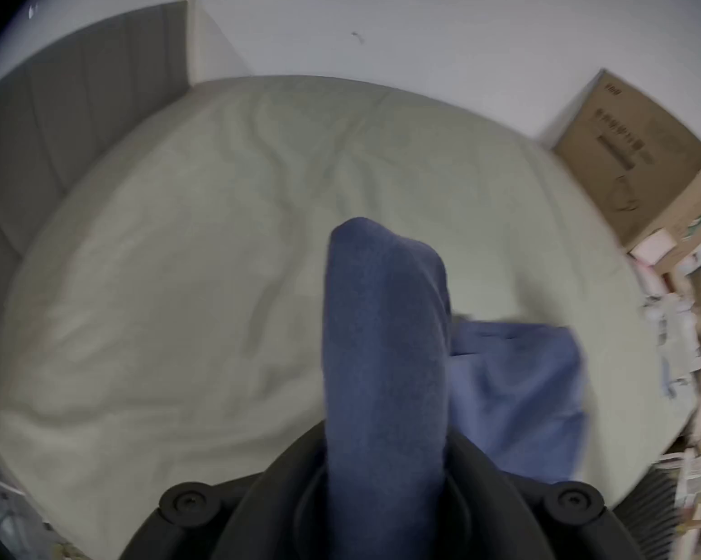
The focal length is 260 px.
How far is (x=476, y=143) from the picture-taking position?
58.2 cm

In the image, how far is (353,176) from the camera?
0.38 meters

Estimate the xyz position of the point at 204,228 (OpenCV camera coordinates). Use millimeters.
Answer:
(-184, -67, 291)

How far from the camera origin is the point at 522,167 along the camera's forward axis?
0.57 metres

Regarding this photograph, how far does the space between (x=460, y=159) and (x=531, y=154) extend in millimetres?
453

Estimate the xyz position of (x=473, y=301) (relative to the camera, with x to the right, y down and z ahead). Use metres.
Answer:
(0.148, 0.025, 0.286)

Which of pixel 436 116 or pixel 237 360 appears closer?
pixel 237 360

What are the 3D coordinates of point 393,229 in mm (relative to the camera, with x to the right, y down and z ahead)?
(54, -66, 328)

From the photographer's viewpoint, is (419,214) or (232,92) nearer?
(419,214)

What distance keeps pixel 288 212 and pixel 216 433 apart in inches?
10.30

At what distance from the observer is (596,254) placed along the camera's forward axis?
0.43 m

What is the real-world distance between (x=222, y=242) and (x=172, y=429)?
20.6 cm

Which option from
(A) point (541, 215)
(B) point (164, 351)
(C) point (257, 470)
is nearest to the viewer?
(C) point (257, 470)

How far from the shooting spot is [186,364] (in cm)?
20.3

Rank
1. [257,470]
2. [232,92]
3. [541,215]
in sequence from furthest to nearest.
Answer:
[232,92] > [541,215] > [257,470]

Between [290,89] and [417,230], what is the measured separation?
63.9 centimetres

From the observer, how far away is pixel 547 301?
30.9 cm

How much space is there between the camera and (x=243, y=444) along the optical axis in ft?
0.58

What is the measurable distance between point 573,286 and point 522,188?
0.898 feet

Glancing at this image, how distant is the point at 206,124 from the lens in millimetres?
454

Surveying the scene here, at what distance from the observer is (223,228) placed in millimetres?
293

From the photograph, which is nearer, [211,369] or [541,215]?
[211,369]

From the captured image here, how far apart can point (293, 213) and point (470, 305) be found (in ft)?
0.81
